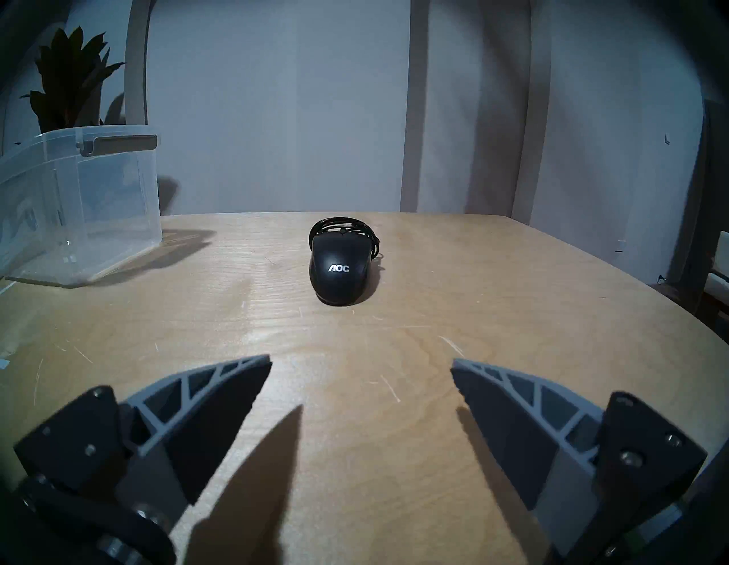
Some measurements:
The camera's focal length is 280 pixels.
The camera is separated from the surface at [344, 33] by 104.8 cm.
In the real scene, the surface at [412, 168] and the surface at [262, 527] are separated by 162.8 cm, point to point.
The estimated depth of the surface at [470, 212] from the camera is 166.2 cm.
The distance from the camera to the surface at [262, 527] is 8.5 cm.
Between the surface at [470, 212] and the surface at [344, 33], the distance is 116.2 cm.
